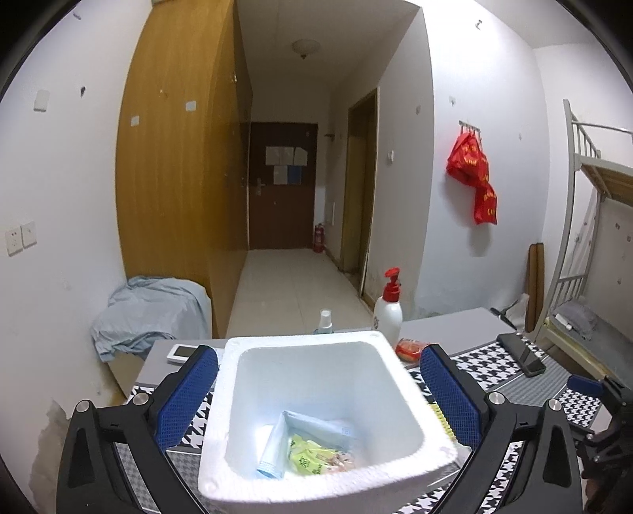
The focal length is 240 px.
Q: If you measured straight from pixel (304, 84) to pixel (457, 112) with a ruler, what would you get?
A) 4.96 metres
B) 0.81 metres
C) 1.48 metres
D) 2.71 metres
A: D
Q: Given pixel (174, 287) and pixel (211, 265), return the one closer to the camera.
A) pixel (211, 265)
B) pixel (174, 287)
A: B
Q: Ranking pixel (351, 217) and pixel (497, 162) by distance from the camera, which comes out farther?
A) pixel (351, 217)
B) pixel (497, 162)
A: A
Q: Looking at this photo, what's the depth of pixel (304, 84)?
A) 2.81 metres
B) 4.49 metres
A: A
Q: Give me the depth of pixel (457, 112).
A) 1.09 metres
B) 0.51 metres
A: A
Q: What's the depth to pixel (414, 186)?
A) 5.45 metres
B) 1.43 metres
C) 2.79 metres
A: B
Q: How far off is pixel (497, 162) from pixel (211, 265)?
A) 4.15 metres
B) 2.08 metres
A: B
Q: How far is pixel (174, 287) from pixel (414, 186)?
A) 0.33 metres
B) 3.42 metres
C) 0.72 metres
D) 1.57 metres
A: D
